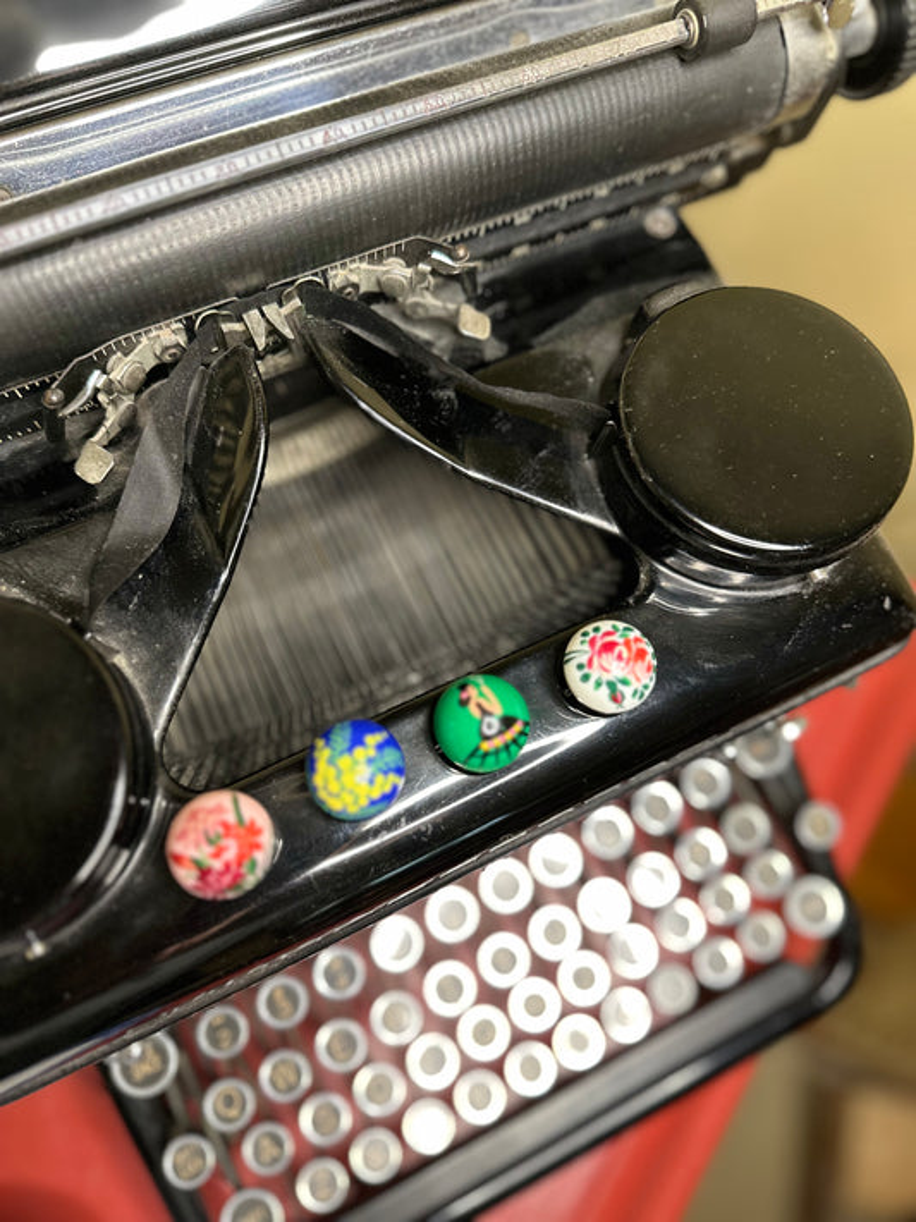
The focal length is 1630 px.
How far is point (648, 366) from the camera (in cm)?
33.3
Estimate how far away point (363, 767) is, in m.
0.306
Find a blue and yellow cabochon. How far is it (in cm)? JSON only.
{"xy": [354, 769], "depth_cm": 30.6}
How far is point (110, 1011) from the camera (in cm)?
30.6
